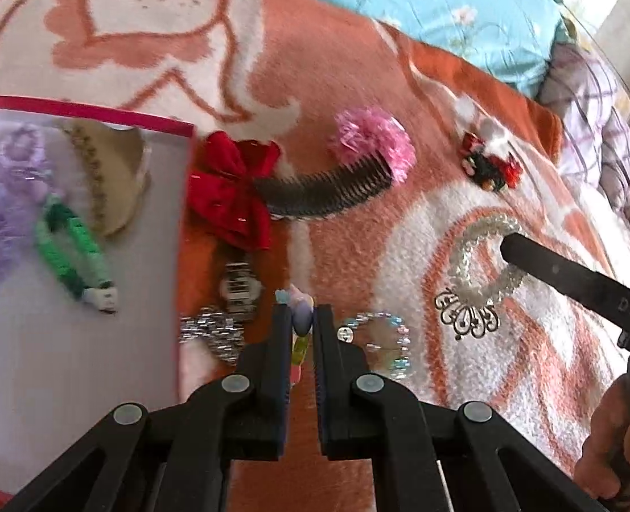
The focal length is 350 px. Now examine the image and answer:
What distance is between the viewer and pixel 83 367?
16.6cm

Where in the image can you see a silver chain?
(209,332)

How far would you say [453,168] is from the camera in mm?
402

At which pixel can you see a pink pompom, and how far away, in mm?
[374, 139], 339 mm

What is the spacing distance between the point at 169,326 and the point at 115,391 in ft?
0.182

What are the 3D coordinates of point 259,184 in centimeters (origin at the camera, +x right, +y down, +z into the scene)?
(-4.6, -5.9, 28.6)

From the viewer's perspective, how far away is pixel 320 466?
184 millimetres

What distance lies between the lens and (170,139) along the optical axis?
0.892 feet

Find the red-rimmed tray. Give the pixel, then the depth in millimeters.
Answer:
(33, 358), 152 millimeters

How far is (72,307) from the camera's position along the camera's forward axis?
0.589ft

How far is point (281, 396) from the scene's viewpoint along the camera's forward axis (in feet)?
0.259

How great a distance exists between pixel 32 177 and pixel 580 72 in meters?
1.052

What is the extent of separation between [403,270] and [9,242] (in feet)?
0.975

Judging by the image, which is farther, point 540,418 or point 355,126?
point 355,126

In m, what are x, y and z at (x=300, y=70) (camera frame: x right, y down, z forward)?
(-0.017, -0.237, 0.405)

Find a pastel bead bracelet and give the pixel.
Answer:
(377, 345)

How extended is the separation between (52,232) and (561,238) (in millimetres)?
610

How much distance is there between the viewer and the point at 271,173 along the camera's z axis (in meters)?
0.322

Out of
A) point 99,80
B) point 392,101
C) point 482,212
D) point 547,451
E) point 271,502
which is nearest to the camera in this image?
point 271,502

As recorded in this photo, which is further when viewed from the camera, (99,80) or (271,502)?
(99,80)

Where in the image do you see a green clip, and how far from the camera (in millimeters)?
[70, 250], 188 millimeters

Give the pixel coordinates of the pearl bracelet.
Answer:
(480, 261)

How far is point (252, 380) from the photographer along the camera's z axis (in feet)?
0.281
